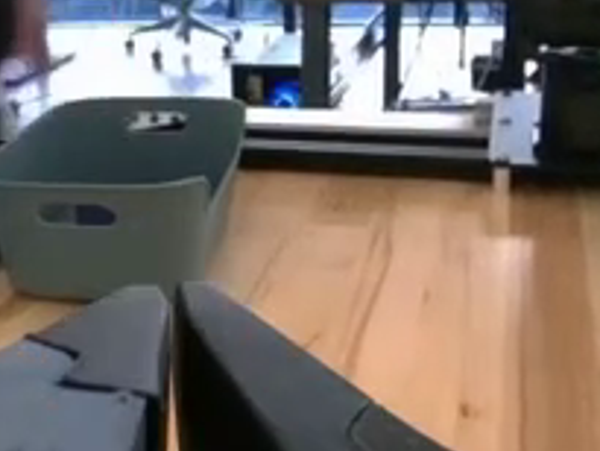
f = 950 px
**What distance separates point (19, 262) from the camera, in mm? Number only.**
543

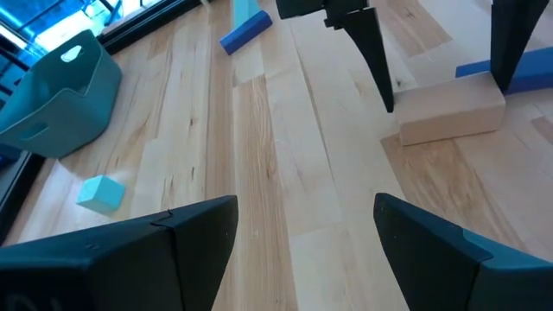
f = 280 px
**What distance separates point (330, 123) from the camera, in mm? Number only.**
252

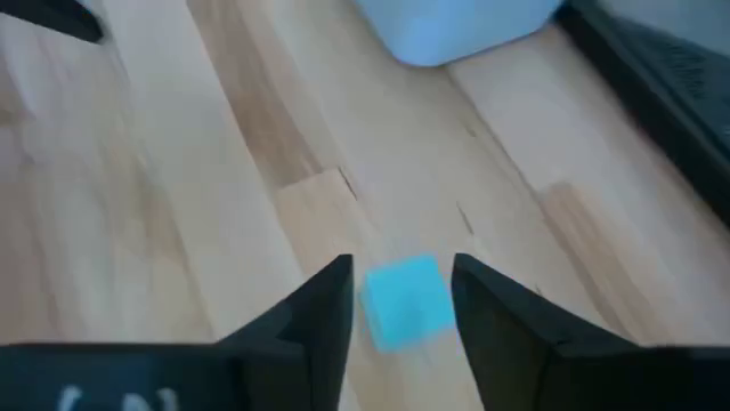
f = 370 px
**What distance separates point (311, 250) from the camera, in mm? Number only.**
172

